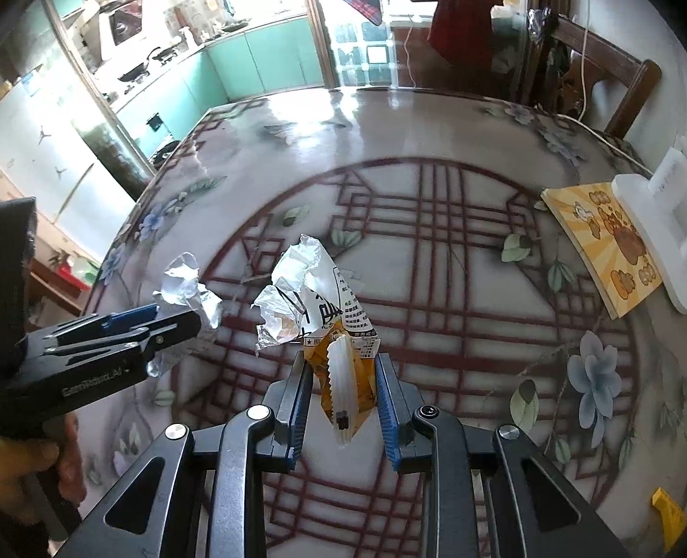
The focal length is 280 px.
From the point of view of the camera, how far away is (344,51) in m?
0.70

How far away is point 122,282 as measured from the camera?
10.66 inches

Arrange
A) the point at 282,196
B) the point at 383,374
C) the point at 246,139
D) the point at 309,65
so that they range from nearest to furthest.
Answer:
the point at 383,374, the point at 282,196, the point at 246,139, the point at 309,65

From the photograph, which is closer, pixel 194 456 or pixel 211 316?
pixel 194 456

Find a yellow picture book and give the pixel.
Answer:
(611,242)

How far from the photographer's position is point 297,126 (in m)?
0.35

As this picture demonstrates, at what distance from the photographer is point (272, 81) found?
201.1cm

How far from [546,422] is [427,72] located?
3.125ft

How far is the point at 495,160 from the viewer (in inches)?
10.53

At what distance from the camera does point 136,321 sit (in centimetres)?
16.9

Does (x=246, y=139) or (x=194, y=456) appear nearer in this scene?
(x=194, y=456)

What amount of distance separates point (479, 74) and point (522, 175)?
70.3 cm

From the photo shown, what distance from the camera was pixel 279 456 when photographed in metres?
0.06

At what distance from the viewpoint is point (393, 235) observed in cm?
23.6

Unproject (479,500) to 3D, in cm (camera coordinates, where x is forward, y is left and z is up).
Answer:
(12.6, -9.4, -15.1)

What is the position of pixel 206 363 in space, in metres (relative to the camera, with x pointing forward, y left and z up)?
(0.206, 0.116, -0.071)

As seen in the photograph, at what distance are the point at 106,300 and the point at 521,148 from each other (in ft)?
1.89

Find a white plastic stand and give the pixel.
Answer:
[661,224]

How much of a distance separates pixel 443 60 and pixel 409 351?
0.89 meters
